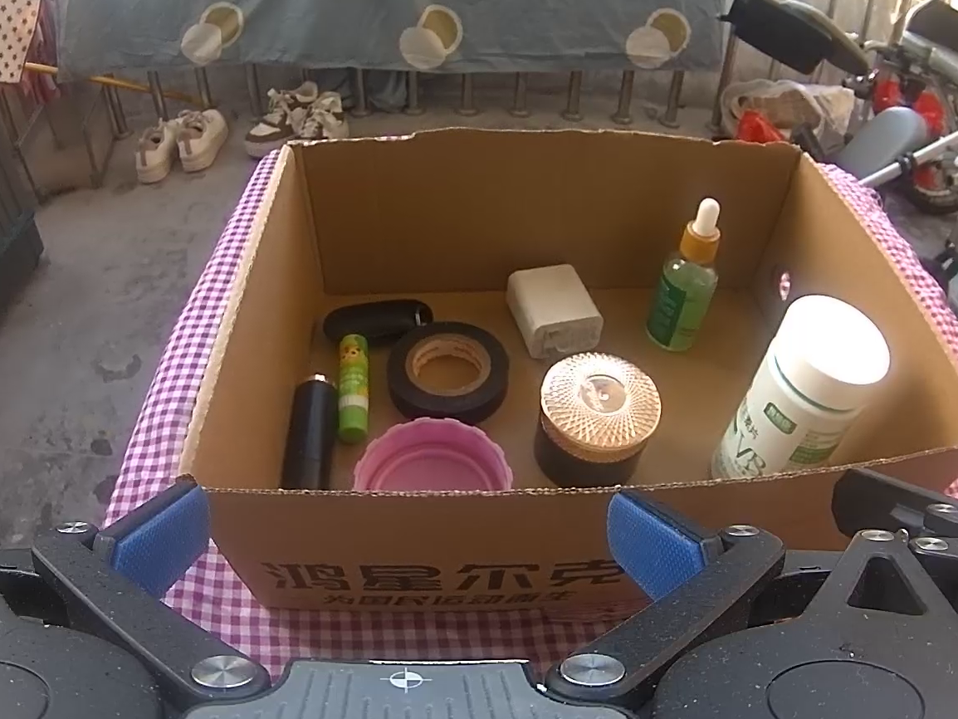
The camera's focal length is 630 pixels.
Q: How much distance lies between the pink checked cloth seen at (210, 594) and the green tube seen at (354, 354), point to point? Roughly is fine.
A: Roughly 14 cm
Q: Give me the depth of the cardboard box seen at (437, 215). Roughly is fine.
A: Roughly 34 cm
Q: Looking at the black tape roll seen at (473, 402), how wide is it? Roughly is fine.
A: Roughly 6 cm
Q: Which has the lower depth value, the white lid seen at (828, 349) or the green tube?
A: The white lid
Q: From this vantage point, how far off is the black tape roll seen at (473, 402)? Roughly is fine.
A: Roughly 30 cm
